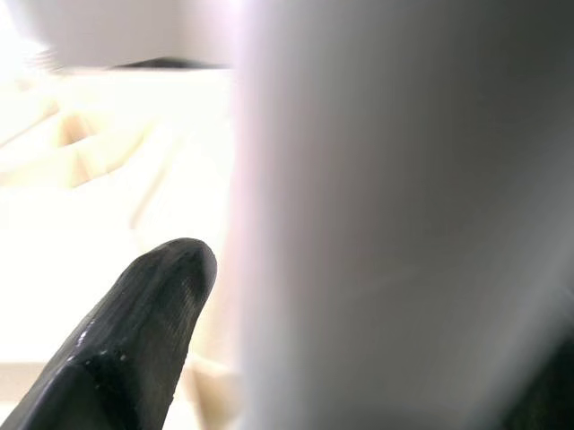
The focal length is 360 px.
How far is the surface at (92, 325) from the surface at (150, 296)? Answer: 1.0 cm
Which is at less depth: the surface at (150, 296) or the surface at (202, 304)? Answer: The surface at (150, 296)
depth of the surface at (85, 327) Answer: 6.1 cm
Judging from the image, how far is the surface at (100, 308) from the surface at (143, 275)? Answer: 0.9 cm
Estimate the distance between the camera and the surface at (92, 325). Answer: 6.0 cm
